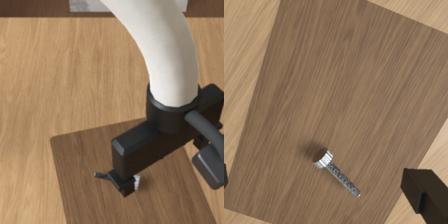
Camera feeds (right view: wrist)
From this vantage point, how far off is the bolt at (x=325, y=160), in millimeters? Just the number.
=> 223
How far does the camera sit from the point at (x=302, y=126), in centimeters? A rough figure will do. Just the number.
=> 23
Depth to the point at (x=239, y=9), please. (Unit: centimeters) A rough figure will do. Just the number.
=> 19
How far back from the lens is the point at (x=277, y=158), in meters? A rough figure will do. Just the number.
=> 0.24
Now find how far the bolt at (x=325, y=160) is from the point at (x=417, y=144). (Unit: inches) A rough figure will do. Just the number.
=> 4
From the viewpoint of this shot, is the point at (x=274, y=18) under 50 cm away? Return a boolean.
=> True
